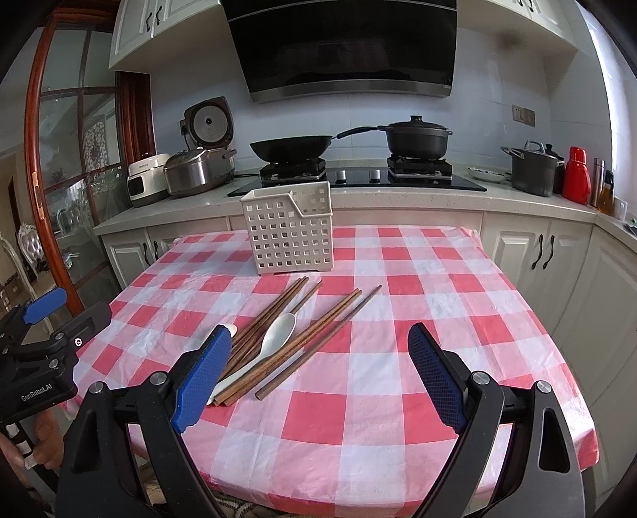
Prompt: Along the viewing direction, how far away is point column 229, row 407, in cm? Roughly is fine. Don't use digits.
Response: Twenty-one centimetres.

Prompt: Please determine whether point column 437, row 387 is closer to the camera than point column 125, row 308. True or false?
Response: True.

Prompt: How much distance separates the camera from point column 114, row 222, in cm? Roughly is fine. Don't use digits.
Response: Seventy-six centimetres.

